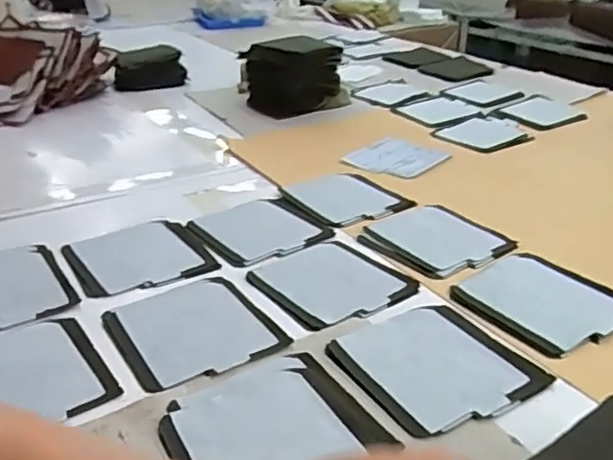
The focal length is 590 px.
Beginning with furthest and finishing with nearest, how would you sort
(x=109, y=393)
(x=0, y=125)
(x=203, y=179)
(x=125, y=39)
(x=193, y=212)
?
(x=125, y=39) > (x=0, y=125) > (x=203, y=179) > (x=193, y=212) > (x=109, y=393)

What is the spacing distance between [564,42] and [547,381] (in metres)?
1.982

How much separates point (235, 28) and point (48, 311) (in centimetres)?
143.0

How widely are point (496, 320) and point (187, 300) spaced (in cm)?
30.0

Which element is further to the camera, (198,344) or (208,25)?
(208,25)

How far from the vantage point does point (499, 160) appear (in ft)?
3.070

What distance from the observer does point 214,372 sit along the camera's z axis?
0.497 metres

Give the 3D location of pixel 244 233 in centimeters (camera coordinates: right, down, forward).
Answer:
(-7.5, 0.4, 71.7)

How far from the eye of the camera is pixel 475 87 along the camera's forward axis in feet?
3.964

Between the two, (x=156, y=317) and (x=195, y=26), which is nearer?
(x=156, y=317)

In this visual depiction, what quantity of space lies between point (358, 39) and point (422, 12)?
462 millimetres

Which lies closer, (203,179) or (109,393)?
(109,393)

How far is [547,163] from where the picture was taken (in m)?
0.945

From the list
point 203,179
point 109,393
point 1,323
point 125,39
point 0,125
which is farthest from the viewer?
point 125,39

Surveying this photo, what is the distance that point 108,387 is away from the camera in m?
0.482

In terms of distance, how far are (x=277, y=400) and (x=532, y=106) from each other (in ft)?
2.784

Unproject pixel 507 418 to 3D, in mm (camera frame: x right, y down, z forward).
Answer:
(153, 143, 448)

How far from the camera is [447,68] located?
4.492 ft

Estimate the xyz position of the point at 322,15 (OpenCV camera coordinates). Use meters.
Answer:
(0.049, -0.673, 1.851)

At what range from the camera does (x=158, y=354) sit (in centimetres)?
50.9

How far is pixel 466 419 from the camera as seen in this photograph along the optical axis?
17.48 inches

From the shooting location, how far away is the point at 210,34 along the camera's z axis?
174.3 cm

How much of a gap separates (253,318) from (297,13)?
1.530 metres
